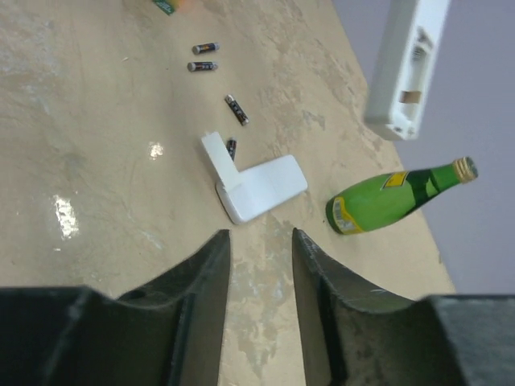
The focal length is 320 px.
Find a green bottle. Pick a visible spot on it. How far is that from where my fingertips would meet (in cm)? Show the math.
Where the fingertips would meet: at (260, 236), depth ≈ 14.9 cm
Green bottle: at (383, 199), depth ≈ 38.7 cm
Ahead = object depth − fingertip depth = 38.7 − 14.9 = 23.8 cm
Right of the fingertips ≈ 14.8 cm
Down from the fingertips ≈ -1.6 cm
Total distance = √(ahead² + right² + down²) = √(23.8² + 14.8² + (-1.6)²) = 28.1 cm
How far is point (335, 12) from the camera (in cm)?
74.6
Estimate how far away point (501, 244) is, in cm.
58.3
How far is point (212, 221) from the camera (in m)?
0.329
